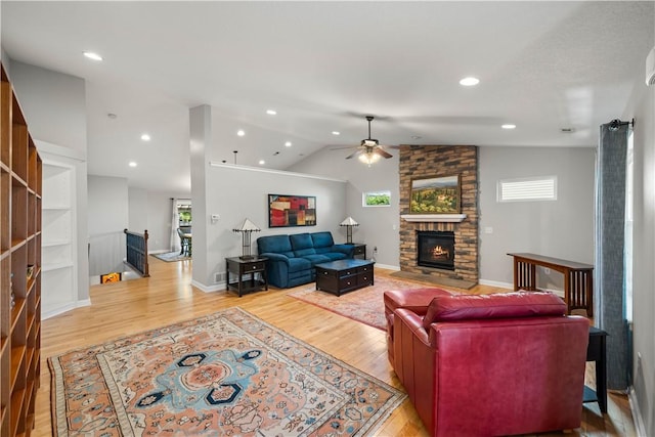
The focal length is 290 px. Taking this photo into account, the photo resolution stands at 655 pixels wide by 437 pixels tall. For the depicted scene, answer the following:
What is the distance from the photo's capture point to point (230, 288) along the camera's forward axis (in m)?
5.41

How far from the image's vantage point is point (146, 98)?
198 inches

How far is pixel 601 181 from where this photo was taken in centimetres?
245

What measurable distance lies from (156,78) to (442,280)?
5.98 m

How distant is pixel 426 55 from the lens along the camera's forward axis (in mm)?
2256

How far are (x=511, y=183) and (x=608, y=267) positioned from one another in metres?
3.54

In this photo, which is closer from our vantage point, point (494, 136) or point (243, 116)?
point (494, 136)

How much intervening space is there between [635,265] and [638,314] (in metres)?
0.37

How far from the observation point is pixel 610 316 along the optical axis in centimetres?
234

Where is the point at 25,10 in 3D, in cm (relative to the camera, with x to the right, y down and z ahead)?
(-261, -179, 252)

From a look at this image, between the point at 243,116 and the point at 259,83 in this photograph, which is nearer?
the point at 259,83

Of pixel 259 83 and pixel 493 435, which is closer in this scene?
pixel 493 435

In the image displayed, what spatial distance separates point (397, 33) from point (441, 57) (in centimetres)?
47

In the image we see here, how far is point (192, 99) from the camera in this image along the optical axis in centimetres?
482

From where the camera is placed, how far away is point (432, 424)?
1.78m

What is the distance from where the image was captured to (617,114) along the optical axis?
2875 mm

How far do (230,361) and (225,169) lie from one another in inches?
146

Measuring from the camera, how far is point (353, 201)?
8.20 meters

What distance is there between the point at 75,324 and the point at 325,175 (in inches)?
261

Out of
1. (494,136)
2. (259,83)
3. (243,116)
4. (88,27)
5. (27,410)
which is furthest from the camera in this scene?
(243,116)

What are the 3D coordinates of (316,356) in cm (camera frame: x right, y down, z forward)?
(-11, 138, 292)

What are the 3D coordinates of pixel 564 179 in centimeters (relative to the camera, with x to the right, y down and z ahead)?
(397, -65, 490)

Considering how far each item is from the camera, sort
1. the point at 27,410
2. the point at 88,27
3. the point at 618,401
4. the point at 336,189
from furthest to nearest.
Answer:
the point at 336,189 > the point at 88,27 > the point at 618,401 > the point at 27,410
